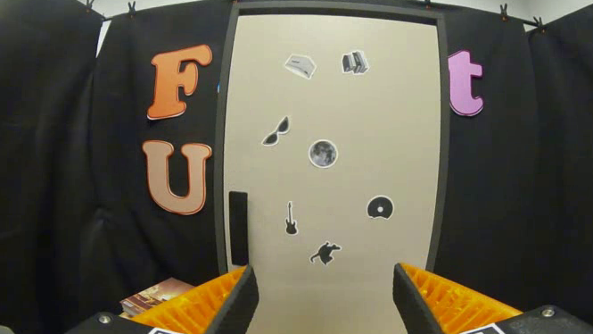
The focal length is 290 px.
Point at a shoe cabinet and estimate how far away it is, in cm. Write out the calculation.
Pixel: (334, 109)
Endpoints: (221, 178), (445, 189)
Size in pixels = sqrt((445 - 221)^2 + (189 - 178)^2) = 224 px
Physical size ≈ 35.7 cm
Depth = focal length * physical size / size in pixels = 290 * 35.7 / 224 = 46.2 cm
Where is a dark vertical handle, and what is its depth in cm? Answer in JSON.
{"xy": [239, 227], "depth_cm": 42.3}
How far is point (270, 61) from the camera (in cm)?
44.1
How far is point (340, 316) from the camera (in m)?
0.443
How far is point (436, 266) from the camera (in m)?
0.924
